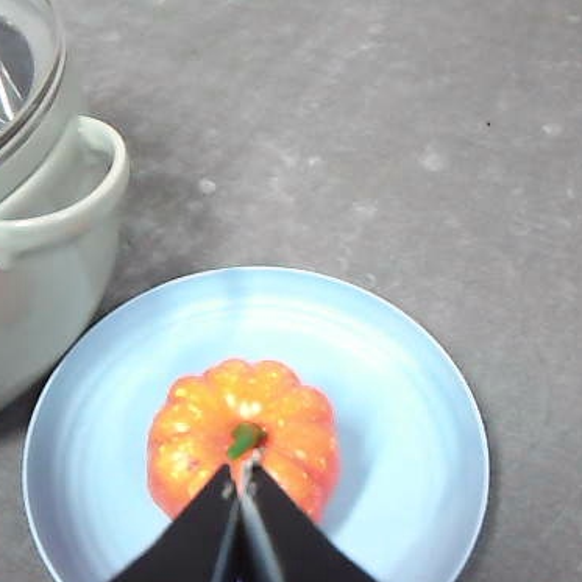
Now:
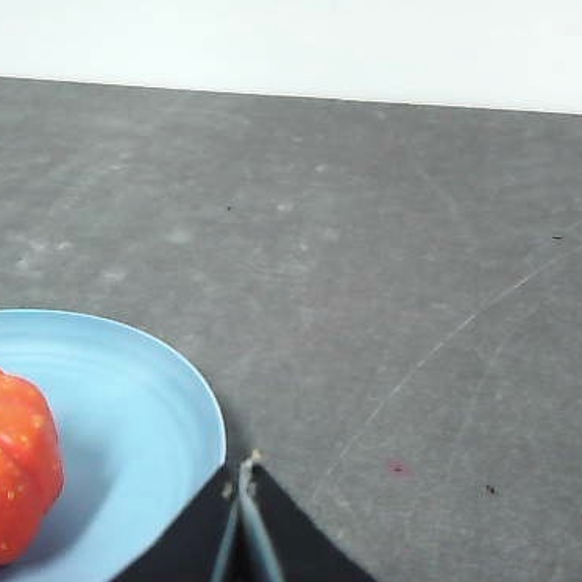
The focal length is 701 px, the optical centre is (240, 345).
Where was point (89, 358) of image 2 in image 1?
[349, 326]
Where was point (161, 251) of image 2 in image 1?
[414, 182]
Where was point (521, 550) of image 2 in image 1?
out of view
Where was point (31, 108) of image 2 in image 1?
out of view
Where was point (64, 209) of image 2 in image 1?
[313, 109]
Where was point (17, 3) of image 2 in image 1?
out of view
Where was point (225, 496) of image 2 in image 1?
on the gripper
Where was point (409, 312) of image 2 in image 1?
out of view
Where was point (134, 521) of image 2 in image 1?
[391, 515]
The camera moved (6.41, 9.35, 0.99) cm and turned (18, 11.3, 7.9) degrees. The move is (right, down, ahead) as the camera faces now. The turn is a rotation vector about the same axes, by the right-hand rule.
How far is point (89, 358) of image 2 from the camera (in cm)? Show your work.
Same point in image 1: (349, 326)
Lens distortion: small
Without the rotation = (349, 326) rotated by (-18, -11.3, -7.9) degrees = (223, 545)
Shift in y = 545 − 358 = 187 px
Pixels from centre = 545 − 345 = 200 px
Depth = (focal length × move down − pixels from centre × move ahead) ÷ shift = (701 × 9.35 − 200 × 0.99) ÷ 187 = (6554.35 − 198) ÷ 187 = 6356.35 ÷ 187 = 34.0 cm
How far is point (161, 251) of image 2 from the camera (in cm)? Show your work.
Same point in image 1: (414, 182)
Lens distortion: small
Without the rotation = (414, 182) rotated by (-18, -11.3, -7.9) degrees = (261, 395)
Shift in y = 395 − 251 = 144 px
Pixels from centre = 395 − 345 = 50 px
Depth = (focal length × move down − pixels from centre × move ahead) ÷ shift = (701 × 9.35 − 50 × 0.99) ÷ 144 = (6554.35 − 49.5) ÷ 144 = 6504.85 ÷ 144 = 45.2 cm
